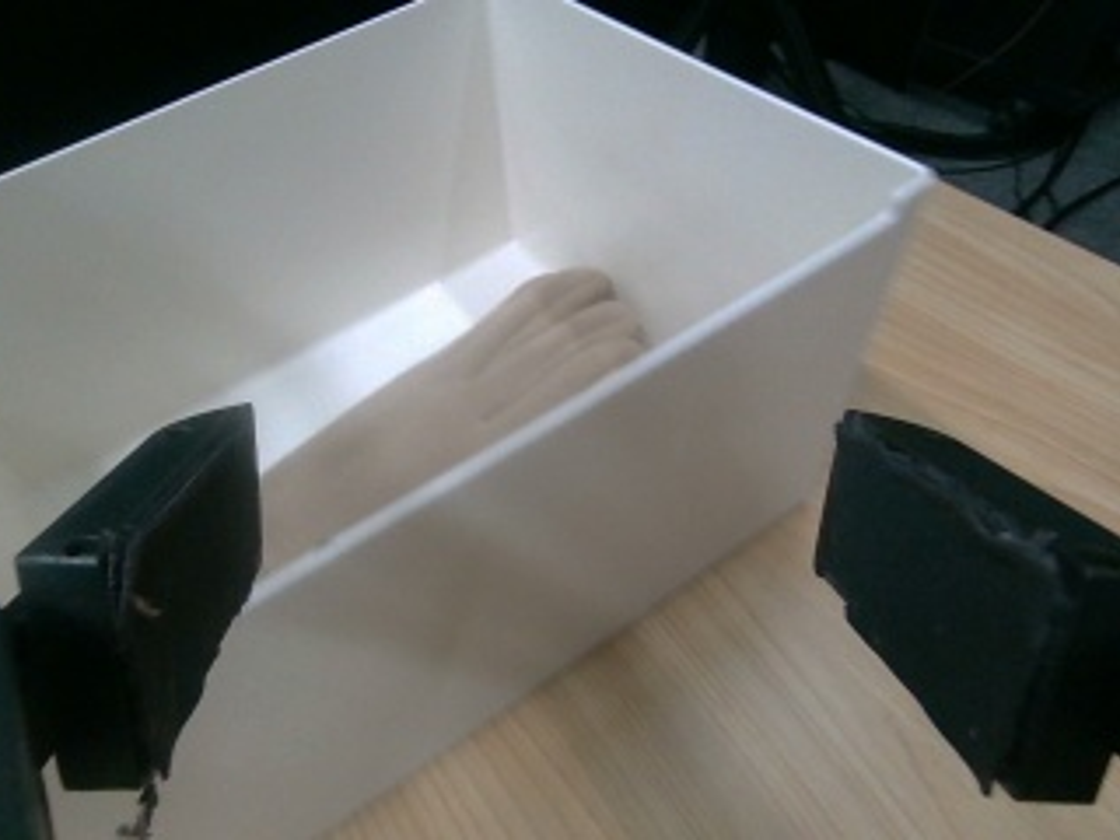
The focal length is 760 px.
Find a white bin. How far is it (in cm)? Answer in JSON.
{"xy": [701, 376], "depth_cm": 18.4}
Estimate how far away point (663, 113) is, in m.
0.262
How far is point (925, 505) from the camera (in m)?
0.079
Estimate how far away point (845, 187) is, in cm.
21.0
